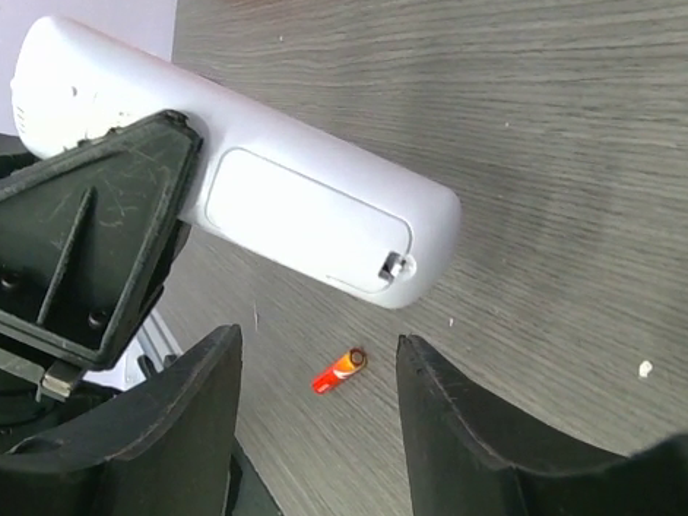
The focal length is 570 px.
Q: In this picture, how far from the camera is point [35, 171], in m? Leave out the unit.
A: 0.161
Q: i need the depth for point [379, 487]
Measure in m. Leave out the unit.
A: 0.266
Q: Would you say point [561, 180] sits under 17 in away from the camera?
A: Yes
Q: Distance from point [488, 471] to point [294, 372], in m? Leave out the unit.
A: 0.286
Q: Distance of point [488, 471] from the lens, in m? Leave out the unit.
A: 0.064
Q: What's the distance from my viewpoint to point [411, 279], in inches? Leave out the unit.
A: 6.8
